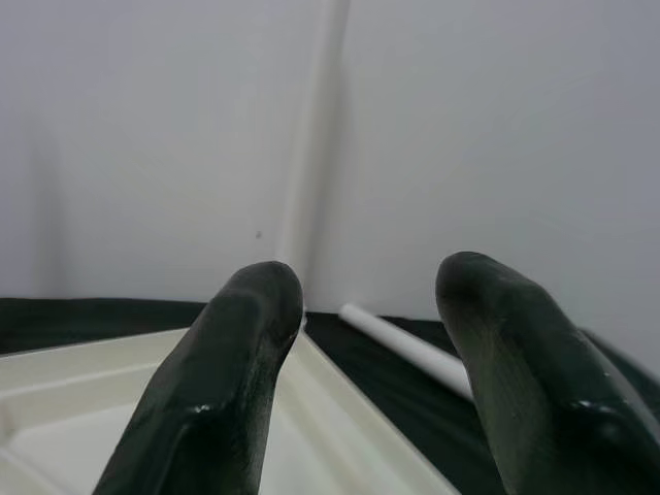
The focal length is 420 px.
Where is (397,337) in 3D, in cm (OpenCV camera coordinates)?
(7.7, 11.0, 50.8)

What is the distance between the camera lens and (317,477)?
0.321 meters

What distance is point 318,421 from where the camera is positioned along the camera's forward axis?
1.213 feet

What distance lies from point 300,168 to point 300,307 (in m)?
0.419

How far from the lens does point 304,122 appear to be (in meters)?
0.486

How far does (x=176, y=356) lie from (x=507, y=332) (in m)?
0.053

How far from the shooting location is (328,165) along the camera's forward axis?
1.682ft

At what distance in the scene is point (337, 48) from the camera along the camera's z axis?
471mm

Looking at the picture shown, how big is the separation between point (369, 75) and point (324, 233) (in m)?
0.198

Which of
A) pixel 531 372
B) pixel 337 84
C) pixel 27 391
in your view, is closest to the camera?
pixel 531 372

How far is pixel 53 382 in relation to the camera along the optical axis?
344mm

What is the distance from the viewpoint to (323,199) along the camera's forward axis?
1.720 ft

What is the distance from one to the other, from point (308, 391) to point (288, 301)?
338 millimetres

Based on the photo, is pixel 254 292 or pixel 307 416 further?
pixel 307 416

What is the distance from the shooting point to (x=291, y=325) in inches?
3.55

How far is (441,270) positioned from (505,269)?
1.7 centimetres

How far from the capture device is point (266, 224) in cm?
52.5

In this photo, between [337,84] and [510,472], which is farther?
[337,84]

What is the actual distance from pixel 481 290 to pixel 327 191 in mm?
449

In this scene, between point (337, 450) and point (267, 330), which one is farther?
point (337, 450)

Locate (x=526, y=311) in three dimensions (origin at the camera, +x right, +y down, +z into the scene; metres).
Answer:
(0.032, 0.011, 0.070)

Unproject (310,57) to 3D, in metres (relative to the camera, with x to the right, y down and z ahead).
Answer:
(-0.026, -0.213, 0.469)

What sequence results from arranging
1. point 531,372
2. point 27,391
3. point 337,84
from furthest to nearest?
point 337,84 > point 27,391 > point 531,372
